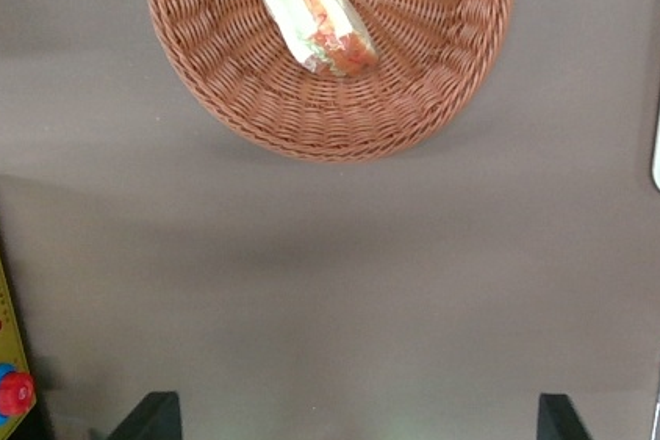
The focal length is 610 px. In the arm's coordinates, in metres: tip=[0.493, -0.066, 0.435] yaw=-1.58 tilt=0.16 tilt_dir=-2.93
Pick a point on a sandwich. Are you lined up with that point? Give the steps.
Sandwich: at (322, 32)
Spot straight below the gripper: (376, 125)
Gap right in the image ≈ -0.036 m
Gap up in the image ≈ 0.084 m
Image right, in the arm's axes = (cos(yaw), sin(yaw)) = (cos(-1.58), sin(-1.58)) = (-0.009, -1.000)
Image up, in the arm's axes = (-sin(yaw), cos(yaw)) = (1.000, -0.009)
Move = gap right * image right + gap up * image up = -0.036 * (-0.009, -1.000) + 0.084 * (1.000, -0.009) = (0.084, 0.035) m
Target = tip + move = (0.493, -0.066) + (0.084, 0.035) = (0.577, -0.031) m
Length of the move = sqrt(0.084^2 + 0.035^2) = 0.091 m
Lined up (within 0.02 m)? 0.091 >= 0.02, so no
